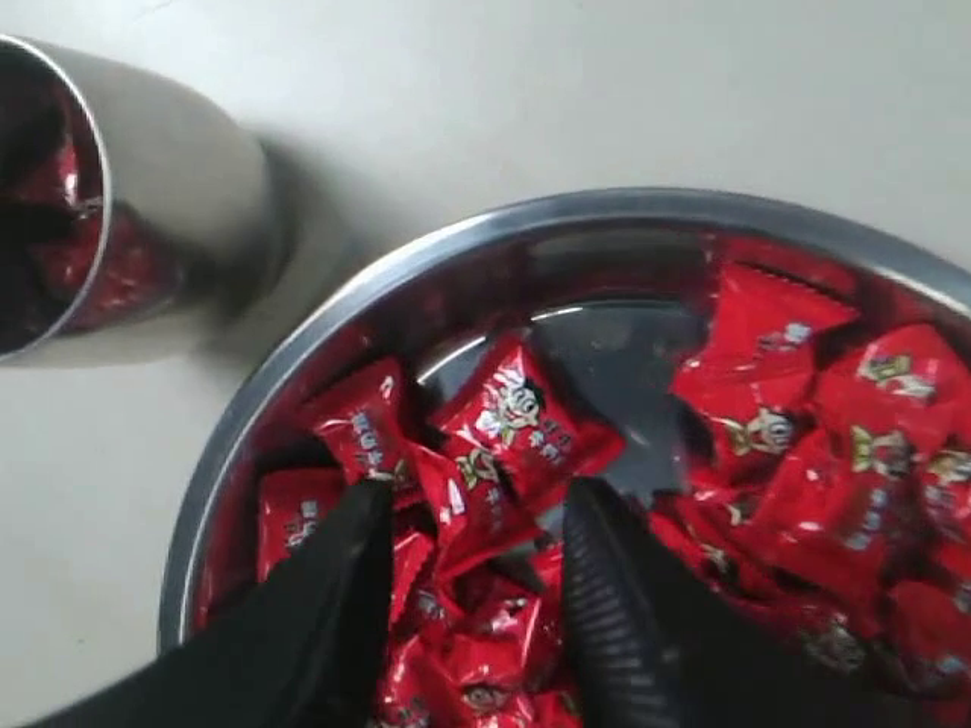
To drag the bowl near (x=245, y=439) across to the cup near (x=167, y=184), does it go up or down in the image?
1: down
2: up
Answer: 2: up
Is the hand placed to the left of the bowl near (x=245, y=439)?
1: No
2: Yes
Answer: 1: No
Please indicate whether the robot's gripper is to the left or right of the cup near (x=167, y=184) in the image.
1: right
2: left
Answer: 1: right
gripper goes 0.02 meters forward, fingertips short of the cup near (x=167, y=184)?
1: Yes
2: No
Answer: 1: Yes
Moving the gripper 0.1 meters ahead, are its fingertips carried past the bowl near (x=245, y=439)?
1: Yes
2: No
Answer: 1: Yes
